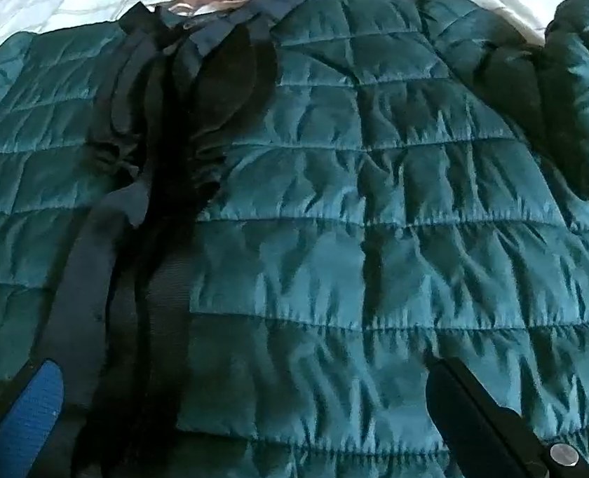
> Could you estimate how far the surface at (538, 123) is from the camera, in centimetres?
Around 20.0 cm
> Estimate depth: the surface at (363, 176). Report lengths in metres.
Around 0.207 m
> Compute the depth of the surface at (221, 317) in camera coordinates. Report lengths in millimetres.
Around 165 mm
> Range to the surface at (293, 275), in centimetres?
Around 17.4 cm
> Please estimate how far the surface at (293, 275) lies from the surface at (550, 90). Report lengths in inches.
Around 6.7 in
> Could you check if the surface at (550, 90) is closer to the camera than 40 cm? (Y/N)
Y
